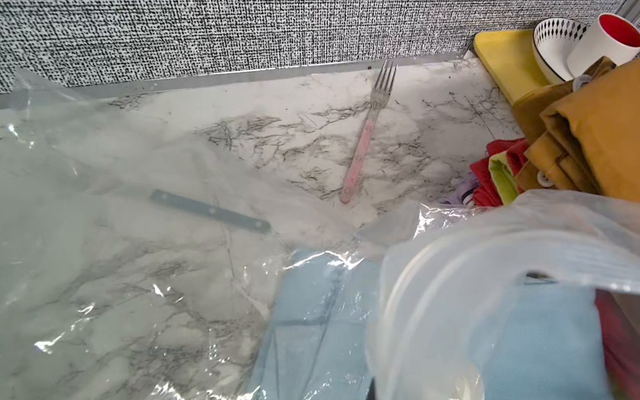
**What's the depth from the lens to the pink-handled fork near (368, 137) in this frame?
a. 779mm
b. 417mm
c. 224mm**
b

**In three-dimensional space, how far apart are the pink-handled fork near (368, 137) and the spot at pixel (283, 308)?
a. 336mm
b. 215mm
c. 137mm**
b

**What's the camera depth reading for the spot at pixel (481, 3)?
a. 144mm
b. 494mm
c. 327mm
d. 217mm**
b

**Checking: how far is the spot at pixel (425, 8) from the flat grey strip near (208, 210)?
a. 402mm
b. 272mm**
a

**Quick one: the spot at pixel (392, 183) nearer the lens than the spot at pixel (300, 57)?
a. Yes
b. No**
a

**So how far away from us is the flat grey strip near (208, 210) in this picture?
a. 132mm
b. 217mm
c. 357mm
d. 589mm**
c

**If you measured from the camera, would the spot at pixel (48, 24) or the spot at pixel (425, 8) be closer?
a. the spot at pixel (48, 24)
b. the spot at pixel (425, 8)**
a

